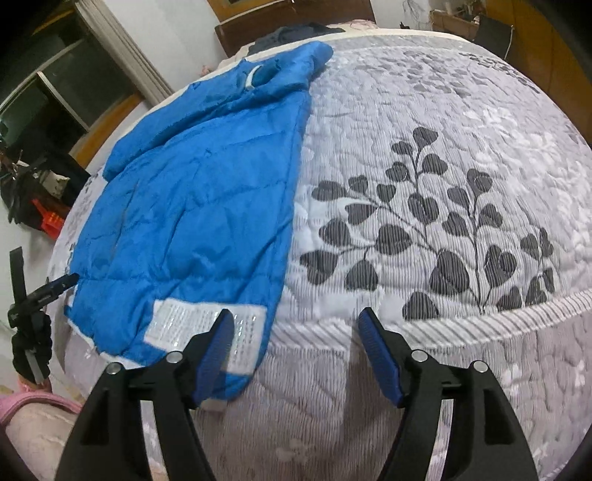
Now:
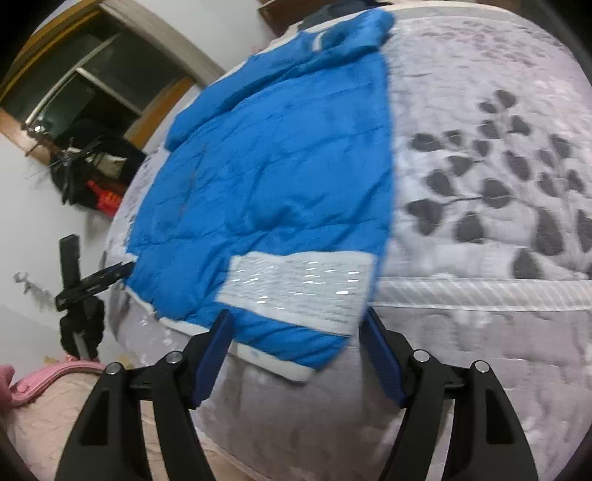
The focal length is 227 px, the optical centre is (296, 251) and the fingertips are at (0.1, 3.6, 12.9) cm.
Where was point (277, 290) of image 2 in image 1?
[188, 334]
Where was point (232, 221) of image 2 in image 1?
[154, 267]
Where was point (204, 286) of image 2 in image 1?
[133, 326]
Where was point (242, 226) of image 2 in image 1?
[162, 273]
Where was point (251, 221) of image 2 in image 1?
[168, 269]
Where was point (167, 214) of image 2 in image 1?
[101, 251]
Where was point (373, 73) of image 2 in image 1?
[289, 118]
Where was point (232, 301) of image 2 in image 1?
[155, 342]
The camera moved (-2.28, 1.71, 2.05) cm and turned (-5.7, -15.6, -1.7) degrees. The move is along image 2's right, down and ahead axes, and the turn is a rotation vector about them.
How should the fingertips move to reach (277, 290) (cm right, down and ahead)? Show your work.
Same point in image 1: (188, 334)
Lens distortion: too large to triangulate
Estimated depth ≈ 13.6 cm
Right of the camera = (x - centre x) · depth / focal length = (277 - 296) · 13.6 / 227 = -1.1 cm
Down from the camera = (y - centre y) · depth / focal length = (290 - 251) · 13.6 / 227 = 2.3 cm
Offset = (right, down, depth) - fingertips = (-1.1, 2.3, 13.6) - (0.1, 3.6, 12.9) = (-1.2, -1.3, 0.7) cm
Would the fingertips close on that exact spot? maybe
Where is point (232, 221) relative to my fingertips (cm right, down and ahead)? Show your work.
Same point in image 1: (154, 267)
Lens distortion: too large to triangulate
Estimated depth ≈ 18.0 cm
Right of the camera ≈ -5.2 cm
Down from the camera ≈ -2.5 cm
Offset = (right, down, depth) - fingertips = (-5.2, -2.5, 18.0) - (0.1, 3.6, 12.9) = (-5.3, -6.1, 5.1) cm
Would the fingertips close on that exact spot? no
